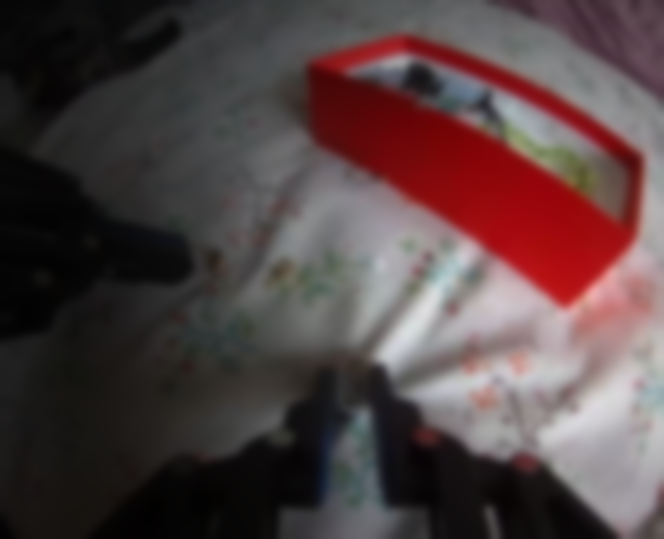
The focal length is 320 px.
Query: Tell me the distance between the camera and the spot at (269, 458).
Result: About 6.7 centimetres
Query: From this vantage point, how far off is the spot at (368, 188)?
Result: About 16.8 centimetres
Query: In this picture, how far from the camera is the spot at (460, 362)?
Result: About 11.3 centimetres
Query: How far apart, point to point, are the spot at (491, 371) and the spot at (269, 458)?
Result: About 8.8 centimetres
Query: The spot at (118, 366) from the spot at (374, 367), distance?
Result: About 11.1 centimetres
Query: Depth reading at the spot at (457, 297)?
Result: About 13.0 centimetres
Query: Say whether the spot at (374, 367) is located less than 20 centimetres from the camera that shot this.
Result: Yes
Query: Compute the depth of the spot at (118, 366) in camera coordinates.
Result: About 11.6 centimetres
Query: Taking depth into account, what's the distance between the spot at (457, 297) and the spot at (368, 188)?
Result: About 7.5 centimetres
